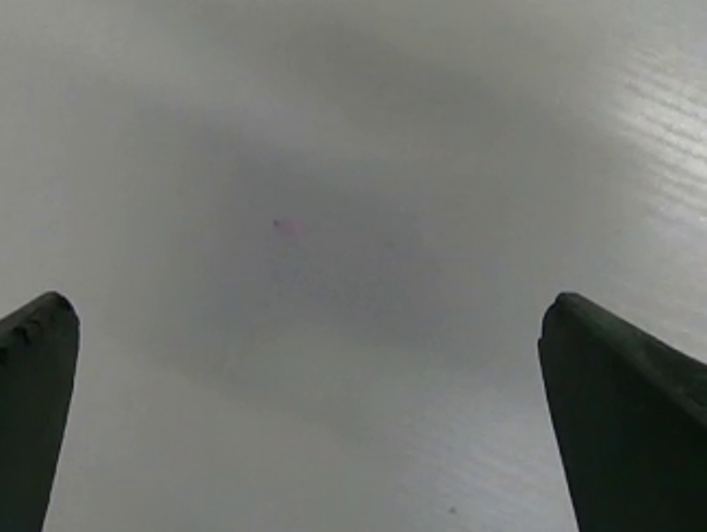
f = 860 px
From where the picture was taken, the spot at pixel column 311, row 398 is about 0.29 m away.
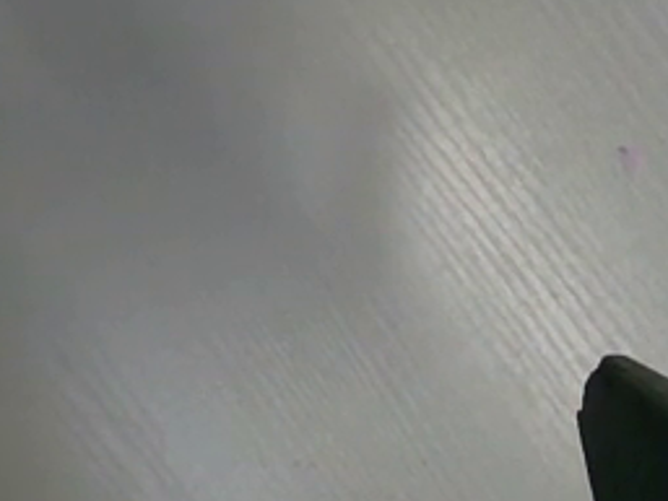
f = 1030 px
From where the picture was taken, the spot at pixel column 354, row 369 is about 0.32 m away.
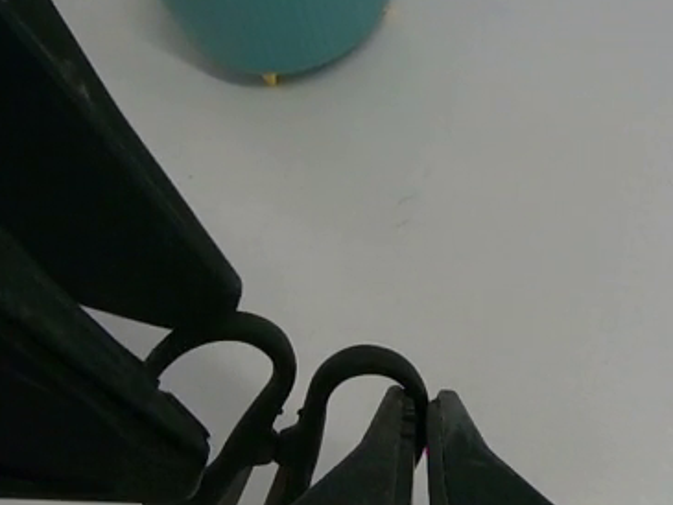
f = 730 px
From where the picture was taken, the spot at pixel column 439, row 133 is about 0.44 m away.
